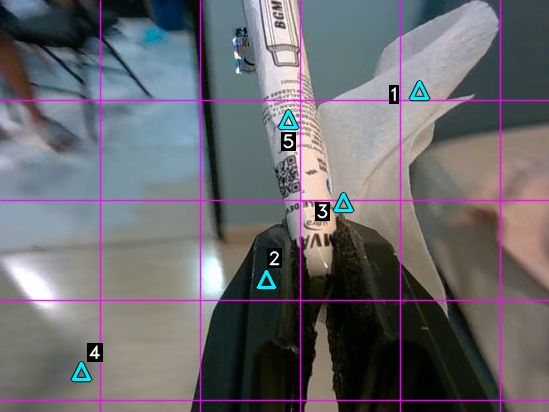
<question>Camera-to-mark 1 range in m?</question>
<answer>0.116</answer>
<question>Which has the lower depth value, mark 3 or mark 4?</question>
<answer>mark 3</answer>
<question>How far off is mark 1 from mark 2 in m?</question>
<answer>0.087</answer>
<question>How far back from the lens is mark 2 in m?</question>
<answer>0.068</answer>
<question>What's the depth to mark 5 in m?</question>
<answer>0.100</answer>
